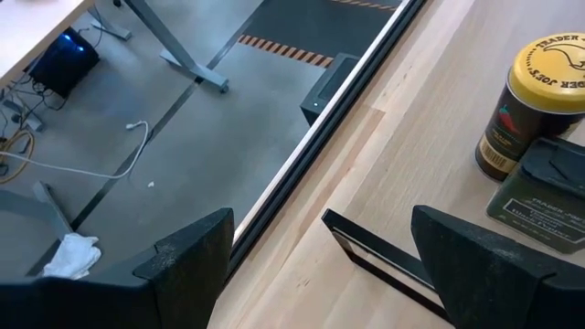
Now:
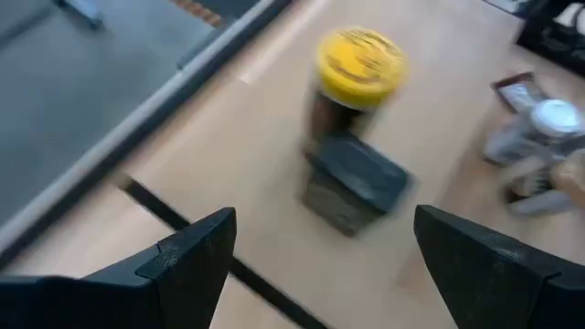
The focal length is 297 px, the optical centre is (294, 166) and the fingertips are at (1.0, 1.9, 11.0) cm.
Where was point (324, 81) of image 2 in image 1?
[527, 95]
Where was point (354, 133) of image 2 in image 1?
[563, 138]
